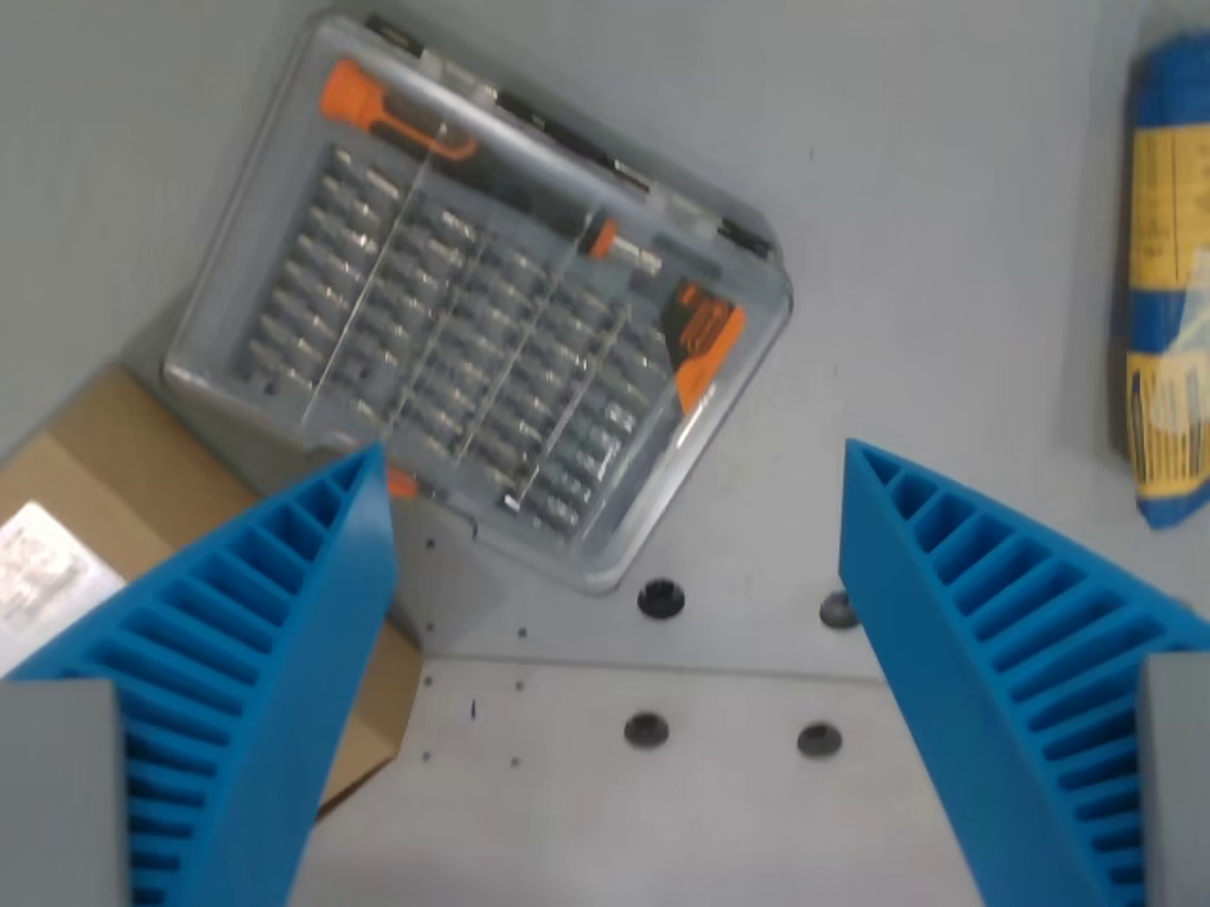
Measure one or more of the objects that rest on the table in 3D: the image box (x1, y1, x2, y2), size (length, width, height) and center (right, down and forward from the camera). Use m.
clear plastic screwdriver bit set: [164, 15, 790, 590]; [0.169, 0.134, 0.025]; [-0.042, -0.044, 0.379] m

